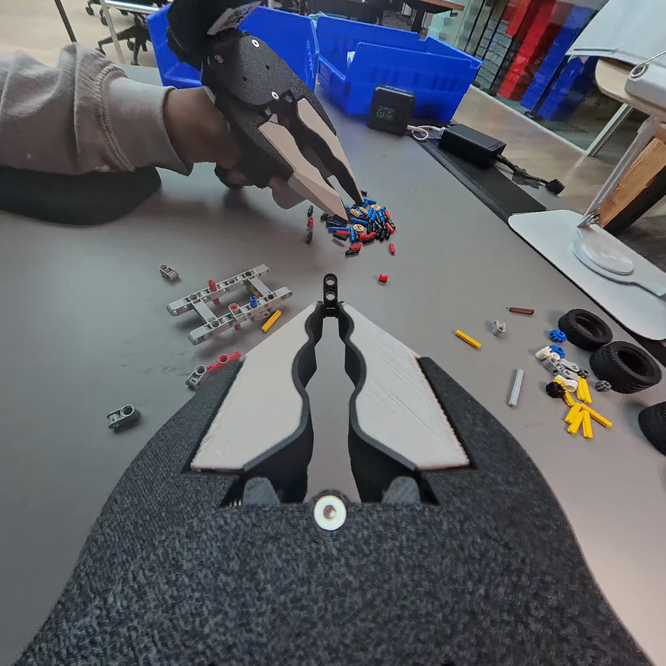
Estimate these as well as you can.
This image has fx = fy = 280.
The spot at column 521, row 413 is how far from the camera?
Roughly 8.6 in.

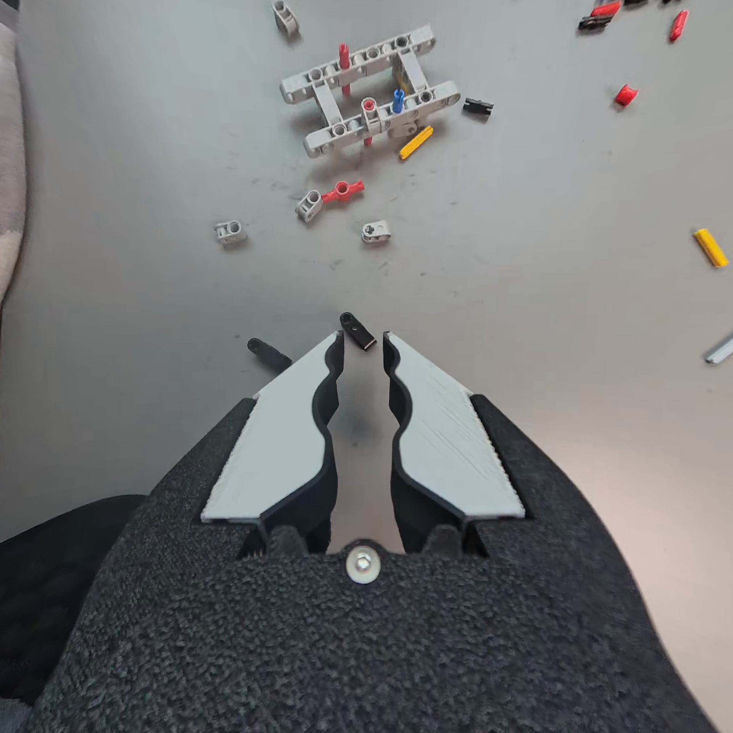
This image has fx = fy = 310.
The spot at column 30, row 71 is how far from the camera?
Roughly 6.7 in.

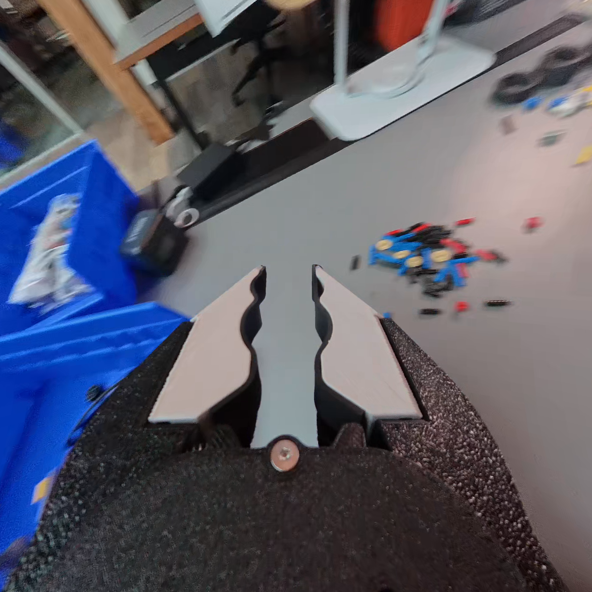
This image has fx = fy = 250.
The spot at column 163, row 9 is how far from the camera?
Roughly 51.3 in.

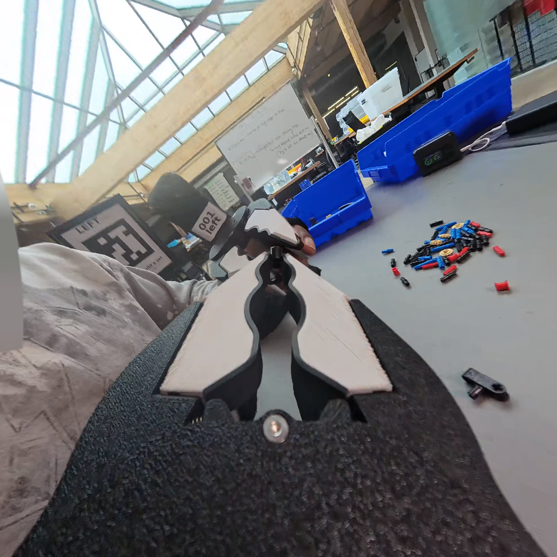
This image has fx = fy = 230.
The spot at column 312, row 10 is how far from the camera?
Roughly 166.9 in.

